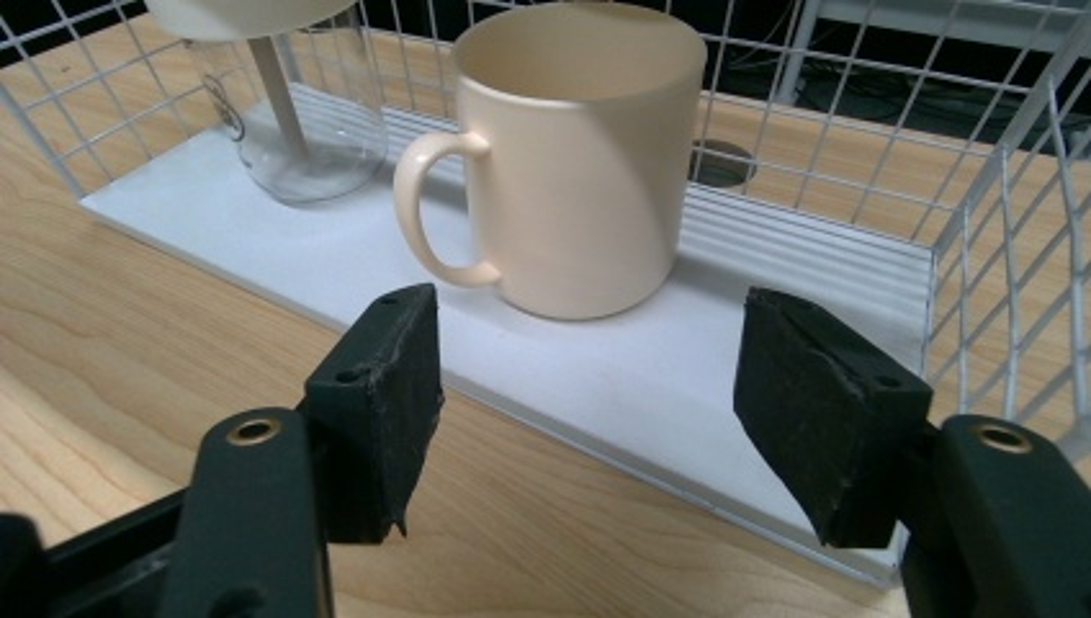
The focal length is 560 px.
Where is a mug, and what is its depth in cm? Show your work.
Location: (567, 261)
Endpoints: (421, 136), (686, 175)
Size in the image = √((686 - 421)² + (175 - 136)²) = 268 px
True size ≈ 9.0 cm
Depth = focal length × true size / size in the image = 560 × 9.0 / 268 = 18.8 cm
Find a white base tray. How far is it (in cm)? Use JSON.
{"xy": [618, 382], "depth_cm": 20.1}
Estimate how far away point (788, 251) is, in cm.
24.4
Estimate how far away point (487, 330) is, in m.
0.22
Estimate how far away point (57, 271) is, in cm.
27.7
